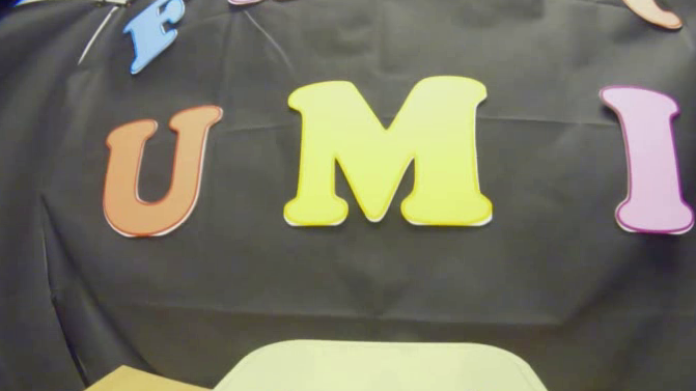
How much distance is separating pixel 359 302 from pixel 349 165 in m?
0.26

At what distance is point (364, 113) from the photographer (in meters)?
0.56

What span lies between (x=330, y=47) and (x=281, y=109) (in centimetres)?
17.5

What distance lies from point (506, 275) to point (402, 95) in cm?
38.5

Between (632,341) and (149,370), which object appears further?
(149,370)

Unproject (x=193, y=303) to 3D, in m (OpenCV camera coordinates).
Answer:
(-0.310, 0.218, 0.567)

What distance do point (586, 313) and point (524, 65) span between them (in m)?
0.51

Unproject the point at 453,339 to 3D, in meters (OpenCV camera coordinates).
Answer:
(0.175, 0.265, 0.476)

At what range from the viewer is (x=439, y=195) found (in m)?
0.52

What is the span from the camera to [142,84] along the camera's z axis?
66.5 centimetres

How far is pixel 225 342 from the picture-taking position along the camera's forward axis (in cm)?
55.1

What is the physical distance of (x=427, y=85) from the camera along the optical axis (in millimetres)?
544

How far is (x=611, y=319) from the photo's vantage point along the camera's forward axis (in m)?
0.39

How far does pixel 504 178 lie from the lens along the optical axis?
490 mm

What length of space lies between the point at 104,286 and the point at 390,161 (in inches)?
28.02

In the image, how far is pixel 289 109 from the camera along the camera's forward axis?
23.64 inches

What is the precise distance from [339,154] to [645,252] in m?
0.56

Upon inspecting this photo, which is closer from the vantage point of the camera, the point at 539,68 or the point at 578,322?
the point at 578,322

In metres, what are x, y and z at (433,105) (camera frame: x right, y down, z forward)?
(0.137, -0.182, 0.538)

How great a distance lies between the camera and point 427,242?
1.693 ft

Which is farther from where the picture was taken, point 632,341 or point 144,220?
point 144,220
